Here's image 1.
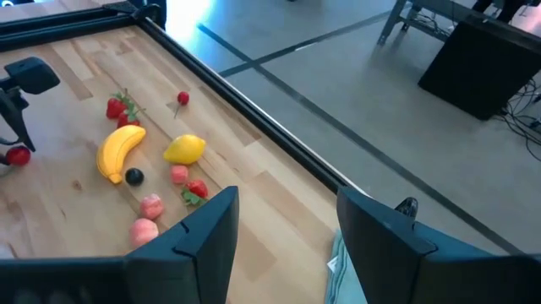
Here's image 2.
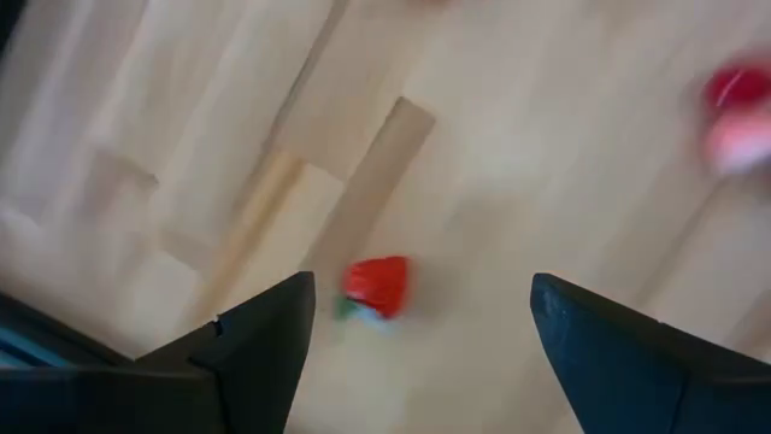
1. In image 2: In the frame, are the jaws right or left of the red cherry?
left
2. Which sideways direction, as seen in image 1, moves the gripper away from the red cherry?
right
